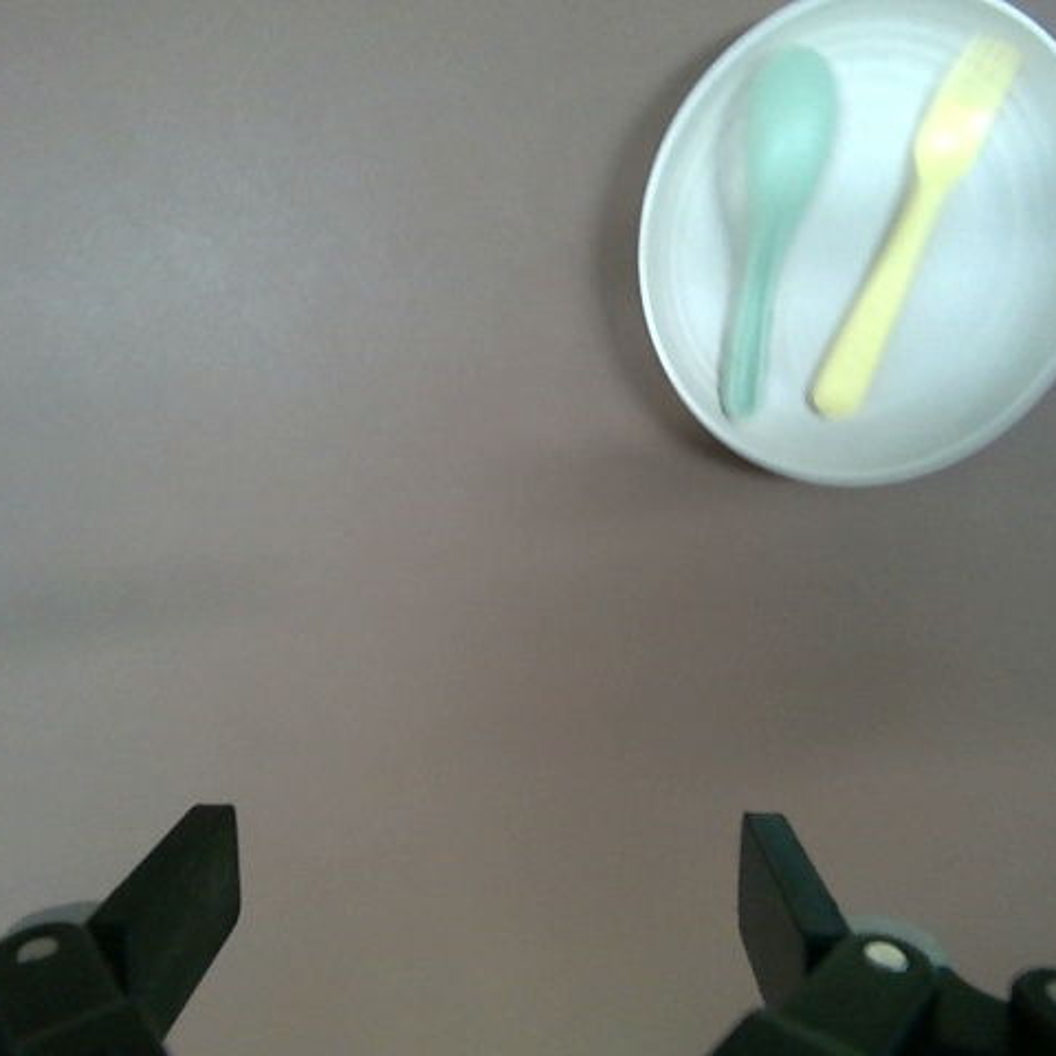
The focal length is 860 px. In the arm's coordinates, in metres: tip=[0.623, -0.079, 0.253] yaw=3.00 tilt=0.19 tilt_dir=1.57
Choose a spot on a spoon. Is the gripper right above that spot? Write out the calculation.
Spoon: at (793, 89)
Where the gripper would land: (507, 523)
Offset right in the image ~ 0.120 m
Offset up in the image ~ 0.185 m
Image right, in the arm's axes = (cos(yaw), sin(yaw)) = (cos(3.00), sin(3.00)) = (-0.990, 0.141)
Image up, in the arm's axes = (-sin(yaw), cos(yaw)) = (-0.141, -0.990)
Move = offset right * image right + offset up * image up = 0.120 * (-0.990, 0.141) + 0.185 * (-0.141, -0.990) = (-0.145, -0.166) m
New position = tip + move = (0.623, -0.079) + (-0.145, -0.166) = (0.478, -0.245) m
Length of the move = sqrt((-0.145)**2 + (-0.166)**2) = 0.220 m
Lined up (within 0.02 m)? 0.220 >= 0.02, so no
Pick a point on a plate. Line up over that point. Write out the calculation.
Plate: at (999, 309)
Where the gripper would land: (507, 523)
Offset right in the image ~ 0.228 m
Offset up in the image ~ 0.097 m
Image right, in the arm's axes = (cos(yaw), sin(yaw)) = (cos(3.00), sin(3.00)) = (-0.990, 0.141)
Image up, in the arm's axes = (-sin(yaw), cos(yaw)) = (-0.141, -0.990)
Move = offset right * image right + offset up * image up = 0.228 * (-0.990, 0.141) + 0.097 * (-0.141, -0.990) = (-0.239, -0.064) m
New position = tip + move = (0.623, -0.079) + (-0.239, -0.064) = (0.384, -0.143) m
Length of the move = sqrt((-0.239)**2 + (-0.064)**2) = 0.247 m
Already lined up (within 0.02 m)? 0.247 >= 0.02, so no
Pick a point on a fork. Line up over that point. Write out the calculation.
Fork: at (949, 137)
Where the gripper would land: (507, 523)
Offset right in the image ~ 0.192 m
Offset up in the image ~ 0.169 m
Image right, in the arm's axes = (cos(yaw), sin(yaw)) = (cos(3.00), sin(3.00)) = (-0.990, 0.141)
Image up, in the arm's axes = (-sin(yaw), cos(yaw)) = (-0.141, -0.990)
Move = offset right * image right + offset up * image up = 0.192 * (-0.990, 0.141) + 0.169 * (-0.141, -0.990) = (-0.214, -0.140) m
New position = tip + move = (0.623, -0.079) + (-0.214, -0.140) = (0.409, -0.219) m
Length of the move = sqrt((-0.214)**2 + (-0.140)**2) = 0.256 m
Already lined up (within 0.02 m)? 0.256 >= 0.02, so no
